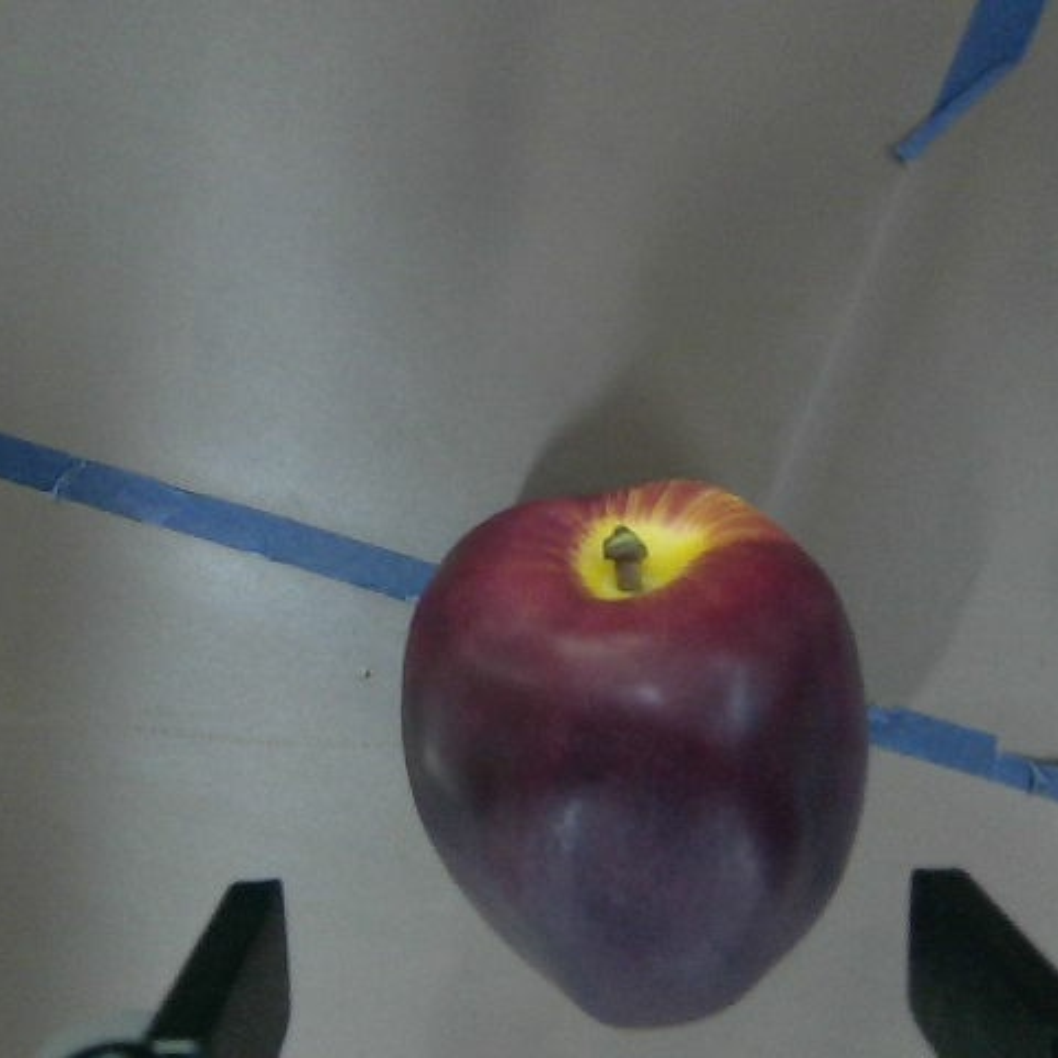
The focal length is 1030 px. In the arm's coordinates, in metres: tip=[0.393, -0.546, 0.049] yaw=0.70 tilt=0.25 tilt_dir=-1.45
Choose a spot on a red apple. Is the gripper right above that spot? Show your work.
Red apple: pixel (635, 732)
Spot straight below the gripper: (591, 898)
Error right in the image ~ 0.007 m
Error up in the image ~ 0.036 m
Image right, in the arm's axes = (cos(yaw), sin(yaw)) = (cos(0.70), sin(0.70)) = (0.765, 0.644)
Image up, in the arm's axes = (-sin(yaw), cos(yaw)) = (-0.644, 0.765)
Move = error right * image right + error up * image up = 0.007 * (0.765, 0.644) + 0.036 * (-0.644, 0.765) = (-0.018, 0.032) m
Target = tip + move = (0.393, -0.546) + (-0.018, 0.032) = (0.375, -0.514) m
Length of the move = sqrt((-0.018)**2 + 0.032**2) = 0.037 m
Lined up (within 0.02 m)? 0.037 >= 0.02, so no
